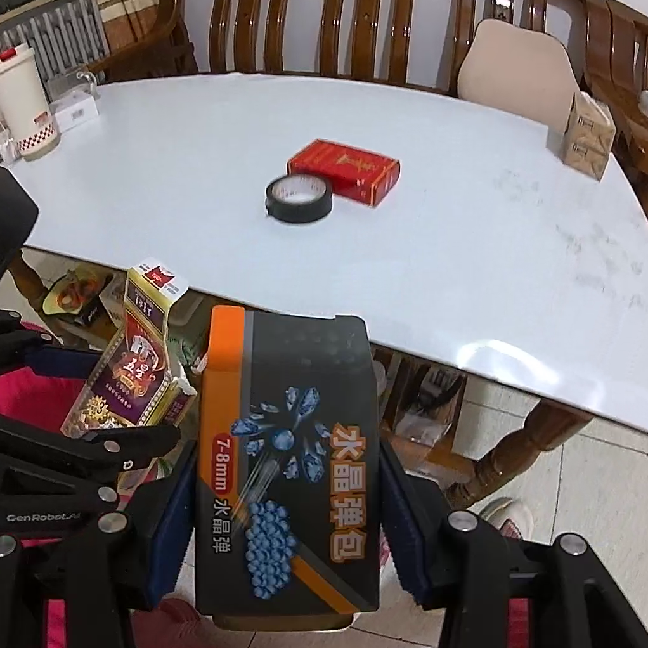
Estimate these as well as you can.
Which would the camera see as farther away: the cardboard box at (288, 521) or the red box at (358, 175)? The red box
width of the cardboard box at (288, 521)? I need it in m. 0.047 meters
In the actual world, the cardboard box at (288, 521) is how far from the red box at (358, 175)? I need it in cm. 28.2 centimeters
